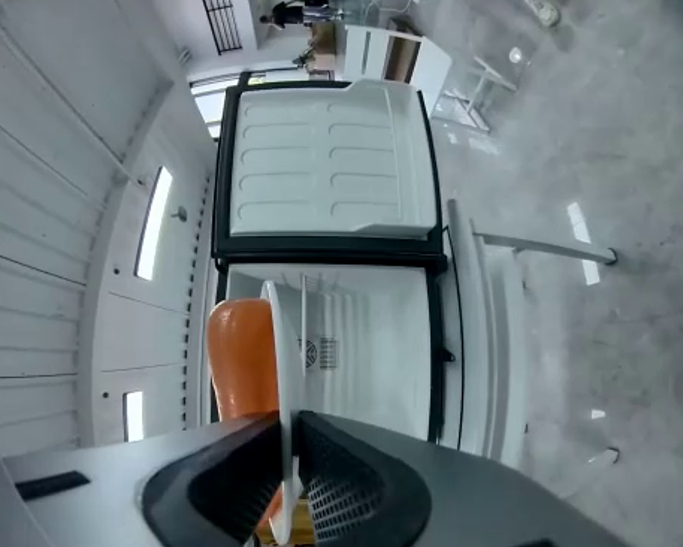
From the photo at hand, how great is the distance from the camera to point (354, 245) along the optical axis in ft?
1.402

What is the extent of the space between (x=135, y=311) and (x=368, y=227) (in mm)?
2519

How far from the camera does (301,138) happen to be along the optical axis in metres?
0.429

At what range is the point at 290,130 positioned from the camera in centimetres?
42.8

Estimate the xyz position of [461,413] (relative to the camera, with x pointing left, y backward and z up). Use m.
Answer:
(-0.246, -0.380, -0.261)

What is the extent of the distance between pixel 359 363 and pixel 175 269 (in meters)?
2.989

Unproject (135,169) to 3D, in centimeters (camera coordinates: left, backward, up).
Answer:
(184.7, -149.5, 106.4)

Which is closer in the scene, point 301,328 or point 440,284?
point 440,284

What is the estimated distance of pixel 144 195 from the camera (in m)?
1.841

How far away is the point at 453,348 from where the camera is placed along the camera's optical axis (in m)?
0.438

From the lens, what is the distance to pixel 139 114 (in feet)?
5.371

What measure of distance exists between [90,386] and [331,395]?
1.837m

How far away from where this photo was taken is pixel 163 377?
6.583 feet

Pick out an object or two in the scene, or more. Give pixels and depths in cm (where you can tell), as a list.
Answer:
- plate [281,384]
- sausage [238,359]: 10.2 cm

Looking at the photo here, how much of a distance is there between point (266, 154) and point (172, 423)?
3.354 metres

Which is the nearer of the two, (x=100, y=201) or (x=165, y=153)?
(x=100, y=201)

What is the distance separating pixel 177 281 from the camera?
256.2cm

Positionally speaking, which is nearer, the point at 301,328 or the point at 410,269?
the point at 410,269
